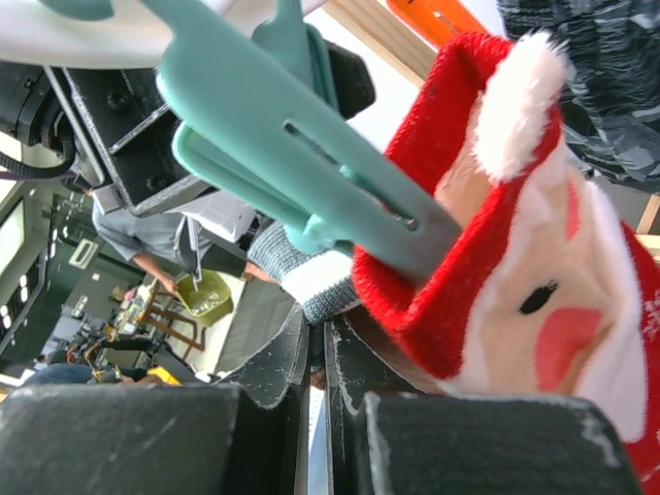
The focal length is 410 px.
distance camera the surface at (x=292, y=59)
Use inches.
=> 4.0
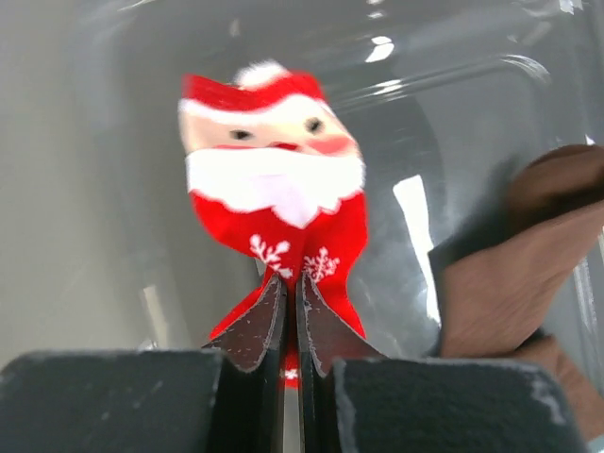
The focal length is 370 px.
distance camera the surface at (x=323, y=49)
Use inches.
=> 9.3
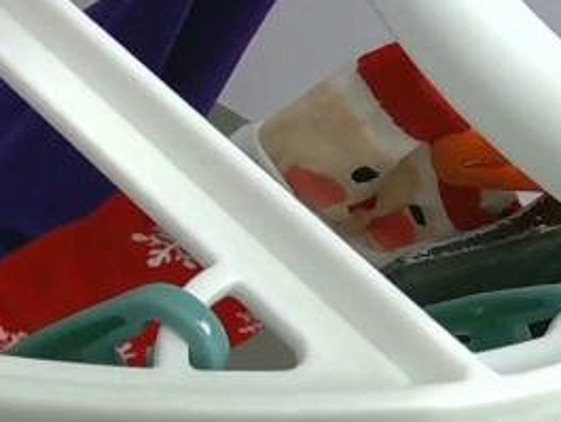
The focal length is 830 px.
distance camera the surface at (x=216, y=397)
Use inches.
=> 3.3
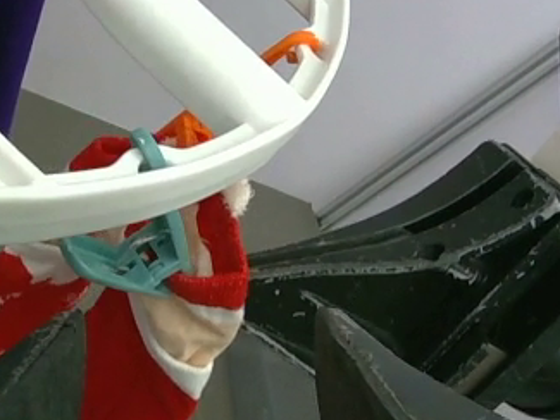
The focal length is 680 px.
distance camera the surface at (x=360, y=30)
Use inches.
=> 35.9
